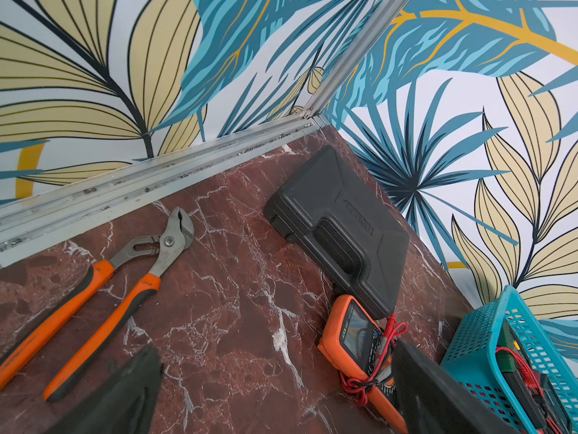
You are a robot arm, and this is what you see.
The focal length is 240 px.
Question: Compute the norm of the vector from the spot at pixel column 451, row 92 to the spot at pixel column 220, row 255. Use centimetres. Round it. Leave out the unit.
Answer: 54

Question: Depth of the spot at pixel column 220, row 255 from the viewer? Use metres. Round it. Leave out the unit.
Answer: 0.31

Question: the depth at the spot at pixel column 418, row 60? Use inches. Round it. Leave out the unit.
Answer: 20

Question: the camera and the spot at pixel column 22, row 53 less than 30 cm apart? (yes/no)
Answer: yes

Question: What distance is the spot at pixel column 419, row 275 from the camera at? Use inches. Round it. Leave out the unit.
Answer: 22

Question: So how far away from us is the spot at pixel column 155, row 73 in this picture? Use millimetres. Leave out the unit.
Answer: 250

